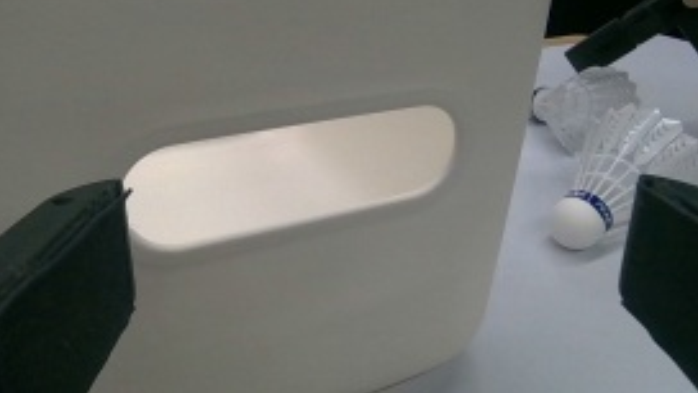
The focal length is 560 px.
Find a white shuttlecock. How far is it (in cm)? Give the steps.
Pixel: (637, 145)
Endpoints: (559, 201), (682, 130)
Span in pixels = √((682 − 559)² + (201 − 130)²) = 142 px
Real span ≈ 7.1 cm
Distance from the camera = focal length × real span ÷ span in pixels = 560 × 7.1 ÷ 142 = 28.0 cm
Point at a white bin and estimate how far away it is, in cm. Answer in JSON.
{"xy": [78, 44], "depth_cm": 10.4}
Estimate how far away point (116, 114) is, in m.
0.113
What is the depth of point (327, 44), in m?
0.124
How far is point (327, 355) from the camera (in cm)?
17.3
